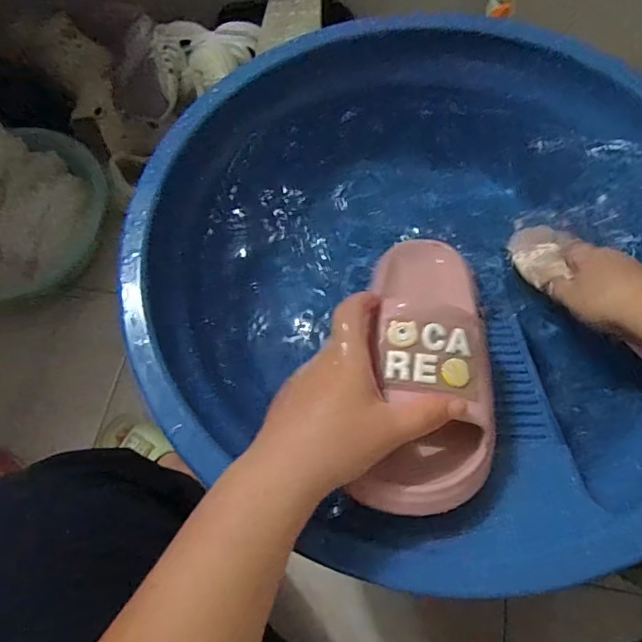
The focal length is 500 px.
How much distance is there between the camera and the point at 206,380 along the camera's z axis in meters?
0.39

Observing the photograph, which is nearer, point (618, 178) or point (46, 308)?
point (618, 178)

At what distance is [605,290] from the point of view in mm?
373

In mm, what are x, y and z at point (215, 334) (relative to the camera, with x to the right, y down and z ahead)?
(-89, 11, 423)

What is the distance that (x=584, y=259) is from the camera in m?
0.42

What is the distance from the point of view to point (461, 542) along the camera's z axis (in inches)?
12.21

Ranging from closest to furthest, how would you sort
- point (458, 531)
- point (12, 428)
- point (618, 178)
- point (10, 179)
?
point (458, 531), point (618, 178), point (10, 179), point (12, 428)

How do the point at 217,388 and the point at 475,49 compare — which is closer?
the point at 217,388

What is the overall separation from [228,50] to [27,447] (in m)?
0.78

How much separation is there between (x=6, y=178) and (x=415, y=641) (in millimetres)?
864

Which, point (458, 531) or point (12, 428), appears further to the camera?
point (12, 428)

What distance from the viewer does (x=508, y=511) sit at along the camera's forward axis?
0.32 meters

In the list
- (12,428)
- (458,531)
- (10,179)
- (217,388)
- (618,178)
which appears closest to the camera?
(458,531)

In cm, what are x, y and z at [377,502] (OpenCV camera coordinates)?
(3.3, 10.6, 29.4)

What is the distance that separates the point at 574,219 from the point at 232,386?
347 mm

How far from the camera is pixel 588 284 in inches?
15.37

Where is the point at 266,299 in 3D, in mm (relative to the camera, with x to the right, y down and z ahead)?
(-51, -20, 470)

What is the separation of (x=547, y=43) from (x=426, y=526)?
0.44m

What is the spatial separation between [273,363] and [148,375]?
12.1cm

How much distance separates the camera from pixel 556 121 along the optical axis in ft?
1.60

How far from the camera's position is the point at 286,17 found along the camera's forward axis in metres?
0.89

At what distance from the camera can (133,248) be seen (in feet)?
1.30

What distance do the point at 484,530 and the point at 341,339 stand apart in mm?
149
